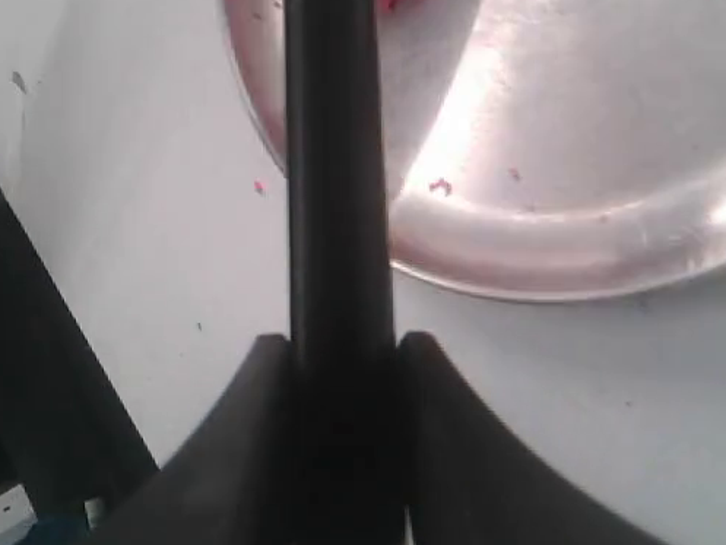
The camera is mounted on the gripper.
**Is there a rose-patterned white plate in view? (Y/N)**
N

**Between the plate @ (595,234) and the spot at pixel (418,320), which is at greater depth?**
spot at pixel (418,320)

